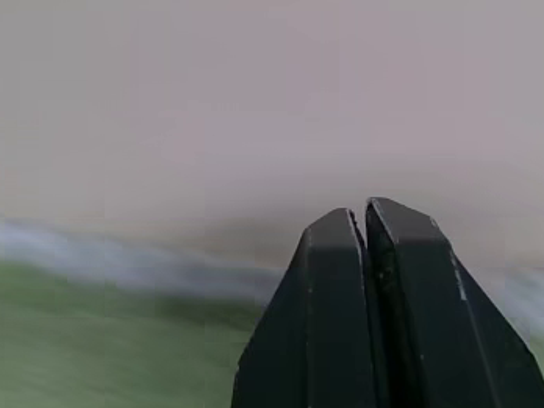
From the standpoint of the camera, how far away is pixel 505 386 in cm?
6.1

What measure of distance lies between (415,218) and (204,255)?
4.1cm

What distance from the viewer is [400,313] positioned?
67 millimetres

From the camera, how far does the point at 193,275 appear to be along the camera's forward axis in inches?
4.10

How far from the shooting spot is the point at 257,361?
6.5cm

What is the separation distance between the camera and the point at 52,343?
101mm

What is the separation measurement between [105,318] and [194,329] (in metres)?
0.015

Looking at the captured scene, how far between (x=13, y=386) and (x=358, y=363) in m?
0.062

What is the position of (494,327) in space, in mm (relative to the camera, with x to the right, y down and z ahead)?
(24, 13, 66)

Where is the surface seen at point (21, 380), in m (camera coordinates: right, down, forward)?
(-0.039, 0.028, 0.098)

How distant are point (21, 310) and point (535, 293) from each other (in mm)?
83

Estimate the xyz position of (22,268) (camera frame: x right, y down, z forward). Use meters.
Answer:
(-0.043, 0.011, 0.107)

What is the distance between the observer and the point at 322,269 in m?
0.073

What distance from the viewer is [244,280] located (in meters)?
0.102

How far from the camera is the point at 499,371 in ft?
0.203

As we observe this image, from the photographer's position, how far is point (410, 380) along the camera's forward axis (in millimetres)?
62
